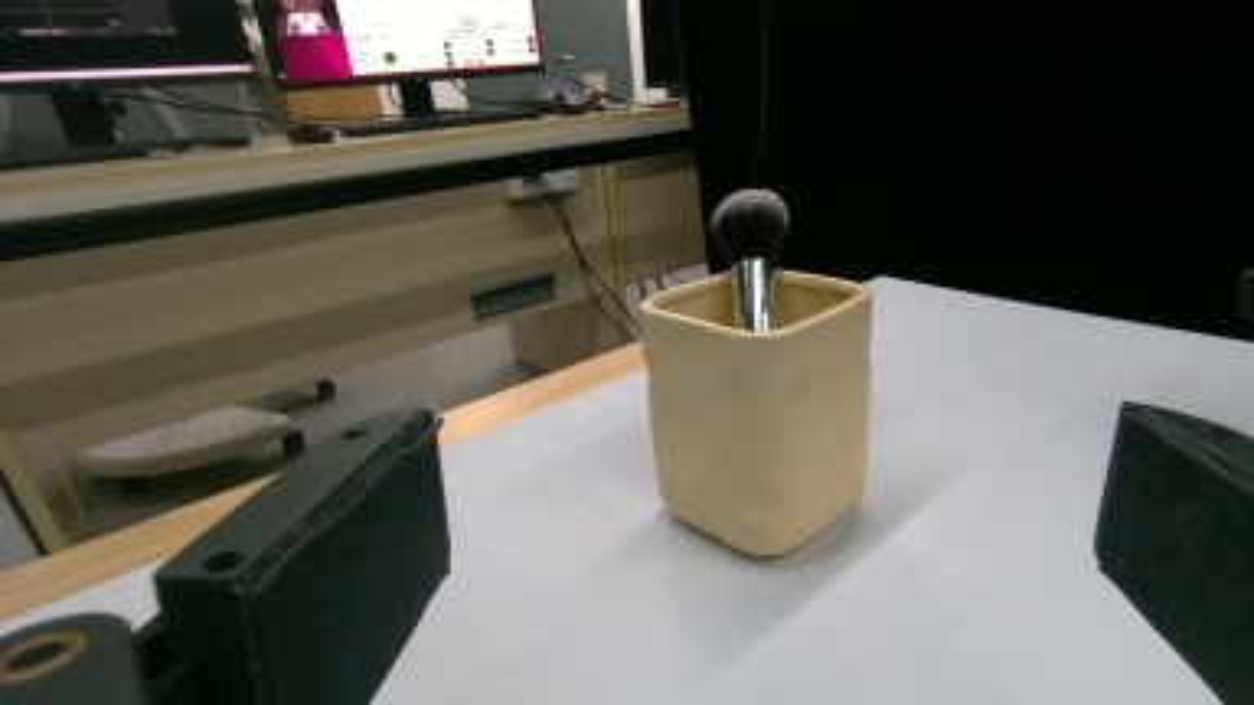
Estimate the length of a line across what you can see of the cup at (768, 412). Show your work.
Physical size ≈ 9.6 cm
Endpoints: (651, 412), (867, 412)
Size in the image = 867 − 651 = 216 px
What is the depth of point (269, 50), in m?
1.47
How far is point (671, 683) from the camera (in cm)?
25.6
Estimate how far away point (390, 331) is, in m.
1.45
